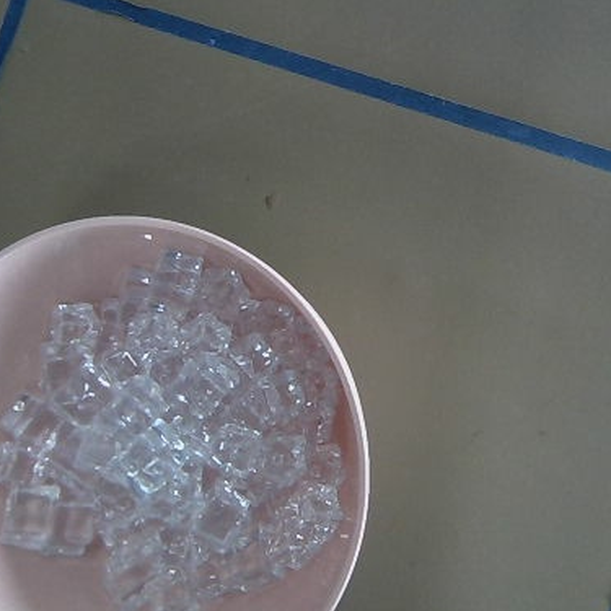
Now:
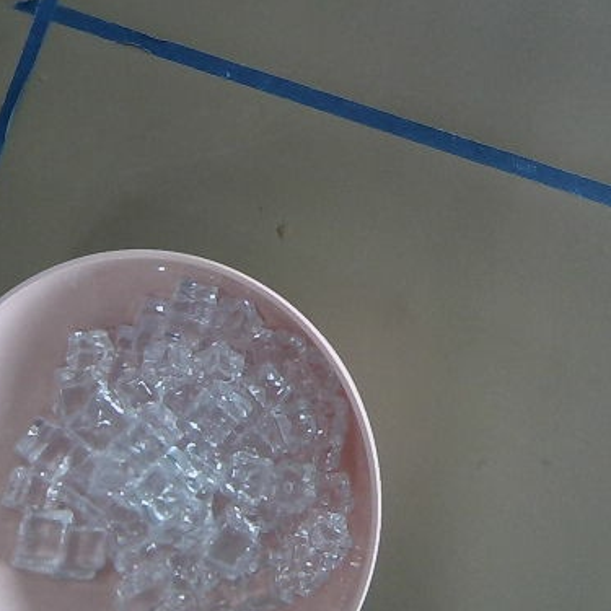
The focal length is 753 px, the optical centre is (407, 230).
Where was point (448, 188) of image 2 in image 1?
[439, 154]
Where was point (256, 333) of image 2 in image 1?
[243, 304]
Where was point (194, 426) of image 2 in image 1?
[181, 398]
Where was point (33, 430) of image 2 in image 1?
[19, 406]
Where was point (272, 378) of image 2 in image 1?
[260, 349]
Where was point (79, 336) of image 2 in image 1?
[63, 309]
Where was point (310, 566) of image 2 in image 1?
[301, 539]
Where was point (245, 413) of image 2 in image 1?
[232, 384]
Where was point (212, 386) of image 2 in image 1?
[199, 358]
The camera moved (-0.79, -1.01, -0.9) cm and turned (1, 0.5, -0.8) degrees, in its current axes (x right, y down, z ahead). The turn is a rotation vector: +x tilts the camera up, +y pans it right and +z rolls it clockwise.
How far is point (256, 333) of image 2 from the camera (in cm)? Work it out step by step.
Same point in image 1: (243, 304)
Lens distortion: small
Corrected for the turn = (243, 304) rotated by (-1, -0.5, 0.8) degrees = (235, 315)
Shift in x = 235 − 256 = -21 px
Pixels from centre = 235 − 407 = -172 px
Depth = (focal length × move right − pixels from centre × move ahead) ÷ shift = (753 × (-0.79) − (-172) × (-0.9)) ÷ (-21) = (-594.87 − 154.8) ÷ (-21) = -749.67 ÷ (-21) = 35.7 cm
